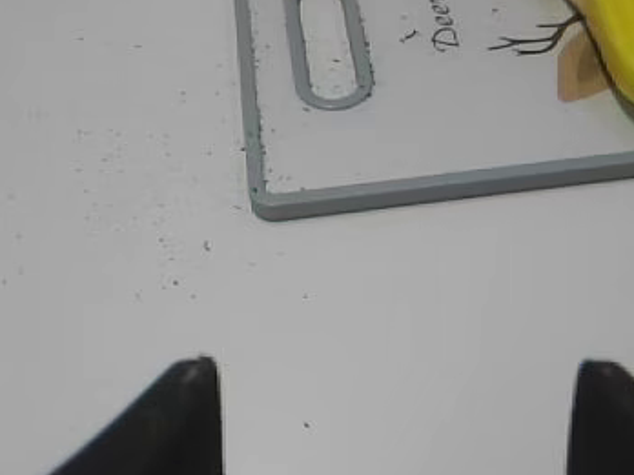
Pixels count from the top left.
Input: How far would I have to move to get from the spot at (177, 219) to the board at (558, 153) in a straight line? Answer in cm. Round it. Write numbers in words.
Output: eighteen centimetres
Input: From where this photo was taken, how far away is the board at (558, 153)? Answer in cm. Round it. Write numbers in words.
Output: forty-one centimetres
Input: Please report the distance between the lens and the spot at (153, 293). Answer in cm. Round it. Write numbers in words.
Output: forty centimetres
